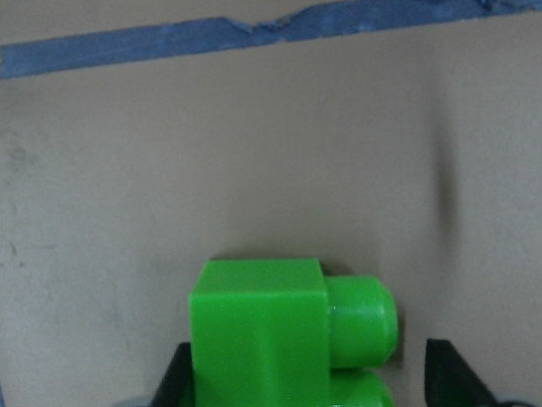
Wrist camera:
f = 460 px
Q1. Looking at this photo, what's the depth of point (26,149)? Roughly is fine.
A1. 15 cm

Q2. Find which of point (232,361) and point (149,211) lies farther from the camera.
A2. Point (149,211)

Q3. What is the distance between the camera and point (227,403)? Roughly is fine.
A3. 13 cm

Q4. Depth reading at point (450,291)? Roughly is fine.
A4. 16 cm

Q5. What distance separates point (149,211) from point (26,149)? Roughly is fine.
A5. 4 cm

